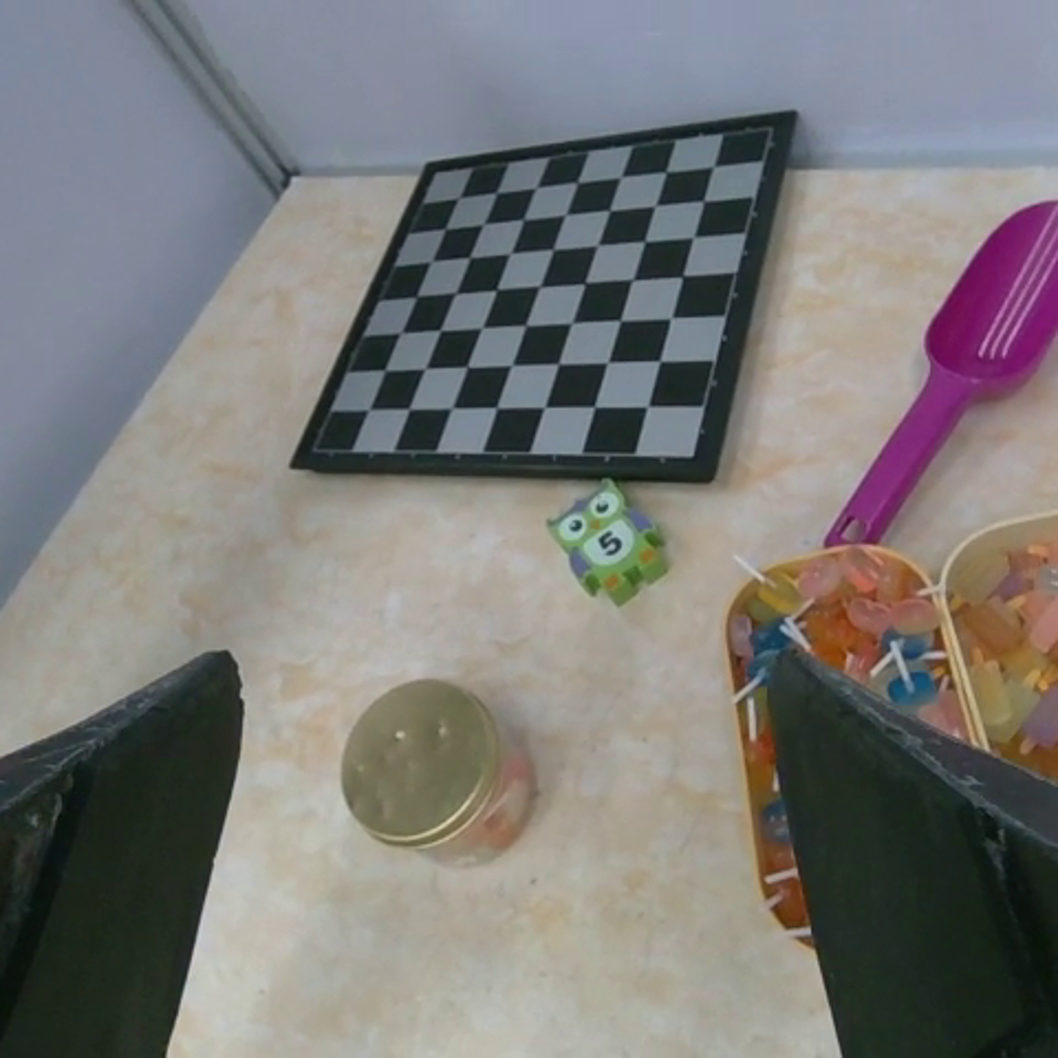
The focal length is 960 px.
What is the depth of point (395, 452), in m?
0.658
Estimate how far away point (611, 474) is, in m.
0.582
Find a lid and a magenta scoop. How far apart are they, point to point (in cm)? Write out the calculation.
Lid: pixel (422, 754), depth ≈ 47.2 cm
Magenta scoop: pixel (1012, 298), depth ≈ 50.3 cm
Gap in the image plane ≈ 38.8 cm
Depth gap = 50.3 - 47.2 = 3.1 cm
Straight-line distance = √(gap in the image plane² + depth gap²) = √(38.8² + 3.1²) = 38.9 cm
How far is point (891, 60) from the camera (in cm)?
61.2
